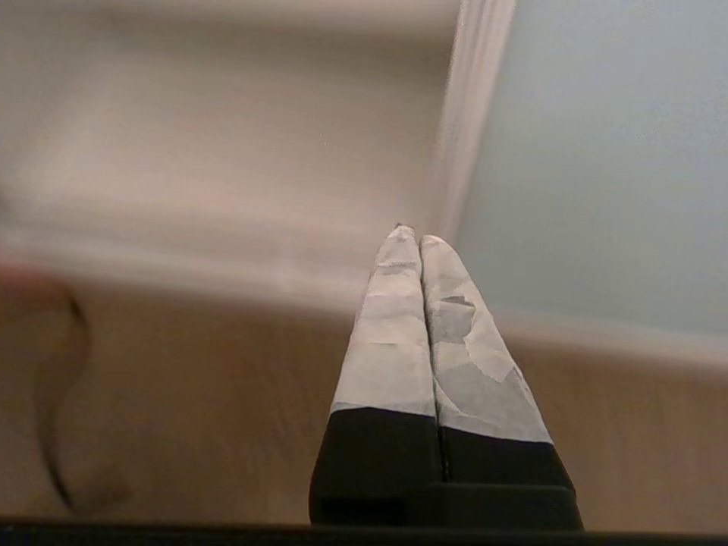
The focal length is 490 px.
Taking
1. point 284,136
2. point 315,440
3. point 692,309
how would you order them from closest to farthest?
1. point 692,309
2. point 315,440
3. point 284,136

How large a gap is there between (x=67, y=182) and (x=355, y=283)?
585mm

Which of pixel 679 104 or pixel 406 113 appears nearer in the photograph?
pixel 679 104

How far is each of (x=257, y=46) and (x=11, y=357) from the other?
0.781 m

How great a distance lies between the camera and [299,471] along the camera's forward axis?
74.9cm

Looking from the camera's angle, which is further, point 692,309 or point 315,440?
point 315,440

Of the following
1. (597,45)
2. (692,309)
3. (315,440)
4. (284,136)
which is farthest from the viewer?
(284,136)

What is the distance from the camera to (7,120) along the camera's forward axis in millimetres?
838

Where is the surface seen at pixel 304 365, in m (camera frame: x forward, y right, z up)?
(0.830, -0.102, -0.158)

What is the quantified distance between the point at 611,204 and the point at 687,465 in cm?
52.3

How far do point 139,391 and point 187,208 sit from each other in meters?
0.330

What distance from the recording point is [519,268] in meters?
0.627

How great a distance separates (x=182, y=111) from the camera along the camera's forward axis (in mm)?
1000

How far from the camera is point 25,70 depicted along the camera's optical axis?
0.861 meters

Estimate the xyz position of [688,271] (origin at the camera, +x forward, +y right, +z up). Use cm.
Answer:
(59.4, 40.3, 0.1)

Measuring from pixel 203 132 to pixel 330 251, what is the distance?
14.85 inches

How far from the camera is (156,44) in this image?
42.90 inches

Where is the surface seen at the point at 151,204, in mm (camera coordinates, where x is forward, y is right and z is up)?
(898, -392, 127)

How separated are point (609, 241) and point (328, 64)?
75.5cm

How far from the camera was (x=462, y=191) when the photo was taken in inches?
19.72

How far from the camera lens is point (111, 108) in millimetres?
1005

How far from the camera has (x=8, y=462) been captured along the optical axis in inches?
29.52

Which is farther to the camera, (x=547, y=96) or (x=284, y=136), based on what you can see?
(x=284, y=136)
